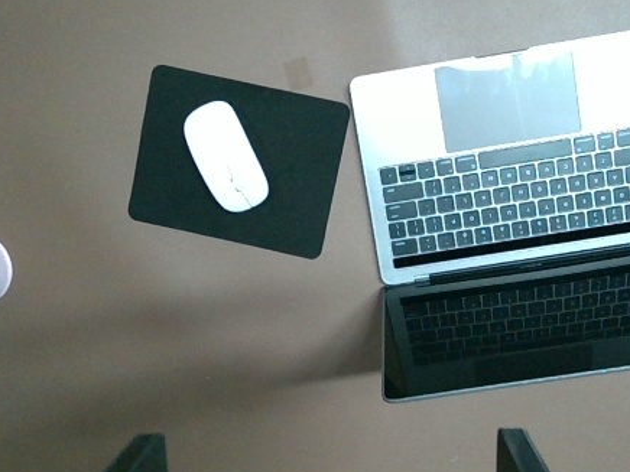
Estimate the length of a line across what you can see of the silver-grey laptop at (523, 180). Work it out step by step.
Physical span ≈ 20.9 cm
Edge pixels: (503, 54), (537, 262)
Apparent span = √((537 − 503)² + (262 − 54)²) = 211 px
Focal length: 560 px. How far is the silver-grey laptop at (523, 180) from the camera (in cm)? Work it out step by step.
Distance = focal length × physical span / apparent span = 560 × 20.9 / 211 = 55.5 cm
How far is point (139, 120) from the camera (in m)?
0.569
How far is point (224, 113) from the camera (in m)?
0.549
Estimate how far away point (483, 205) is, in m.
0.560
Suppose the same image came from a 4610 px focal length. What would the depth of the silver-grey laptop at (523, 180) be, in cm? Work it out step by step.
Distance = focal length × physical span / apparent span = 4610 × 20.9 / 211 = 456.6 cm
